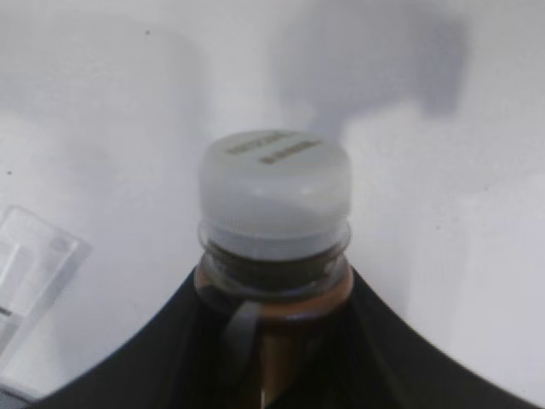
Input: Estimate depth: the surface at [13, 356]. In mm, please.
Output: About 171 millimeters.
Input: how about the surface at [301, 263], is it farther than 160 millimeters from the camera
Yes or no?
Output: No.
Input: If you measured straight from the surface at [492, 141] to the surface at [301, 263] with a ruler, what would you get? In mm, please.
Output: It's about 82 millimeters.
Input: Can you measure the surface at [452, 154] to the surface at [13, 356]? In mm, please.
Output: Around 184 millimeters.
Input: Would you say the surface at [34, 14] or the surface at [171, 233] is farther from the camera?
Output: That's the surface at [171, 233].
Input: What distance separates the surface at [452, 154] from the camera? In mm, please.
Output: It's roughly 130 millimeters from the lens.
Input: Can you tell how far the surface at [525, 140] is from the camera? In mm, please.
Output: It's roughly 128 millimeters from the lens.
Input: i need the depth for the surface at [492, 141]
In mm, please.
Output: Looks like 128 millimeters.
